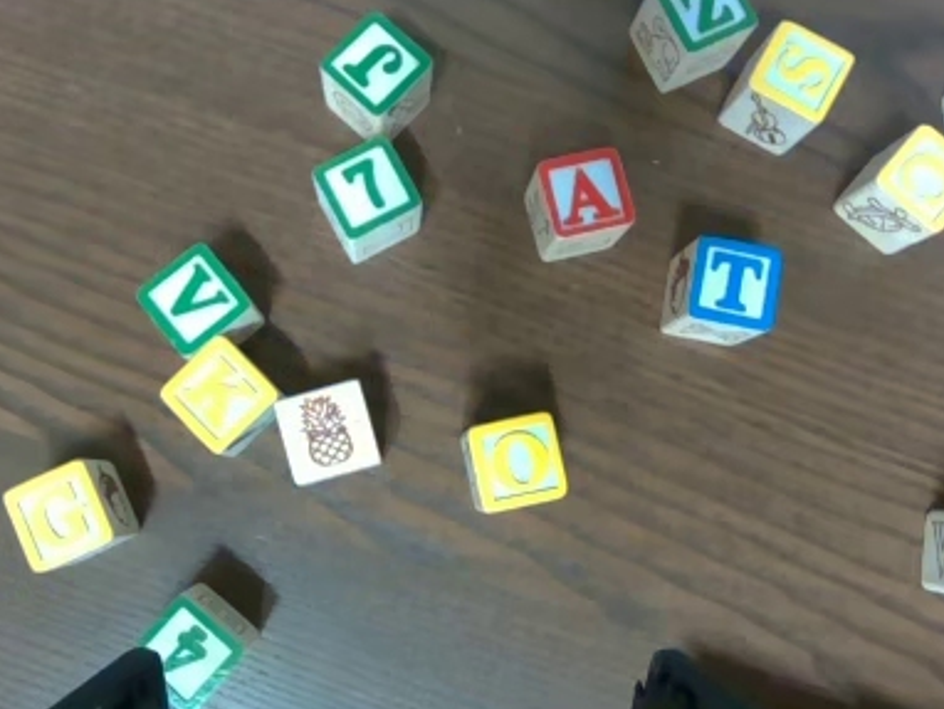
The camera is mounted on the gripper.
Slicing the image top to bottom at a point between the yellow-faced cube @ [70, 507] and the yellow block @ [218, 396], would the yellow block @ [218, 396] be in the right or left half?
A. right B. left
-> A.
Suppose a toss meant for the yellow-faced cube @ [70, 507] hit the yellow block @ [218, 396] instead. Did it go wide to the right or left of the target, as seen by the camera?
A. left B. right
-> B.
